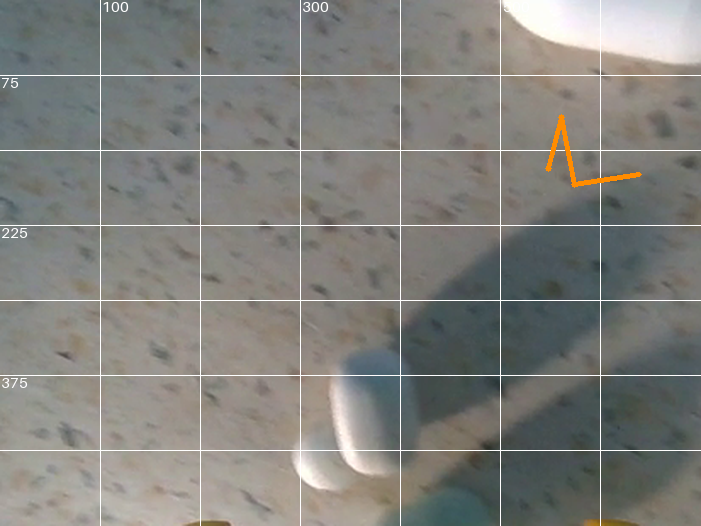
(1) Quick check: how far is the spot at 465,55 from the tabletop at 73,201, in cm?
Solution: 7.8 cm
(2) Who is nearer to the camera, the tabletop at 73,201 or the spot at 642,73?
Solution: The spot at 642,73
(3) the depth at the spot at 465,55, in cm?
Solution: 11.4 cm
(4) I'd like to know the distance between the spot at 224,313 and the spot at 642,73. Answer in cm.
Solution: 8.4 cm
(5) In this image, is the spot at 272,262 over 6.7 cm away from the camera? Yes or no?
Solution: Yes
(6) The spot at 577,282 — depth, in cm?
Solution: 11.1 cm
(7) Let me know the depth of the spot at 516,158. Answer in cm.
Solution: 11.3 cm
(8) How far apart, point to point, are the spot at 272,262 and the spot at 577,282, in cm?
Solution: 5.4 cm
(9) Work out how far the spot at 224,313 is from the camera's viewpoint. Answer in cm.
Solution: 12.5 cm
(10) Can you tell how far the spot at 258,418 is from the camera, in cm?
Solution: 12.4 cm
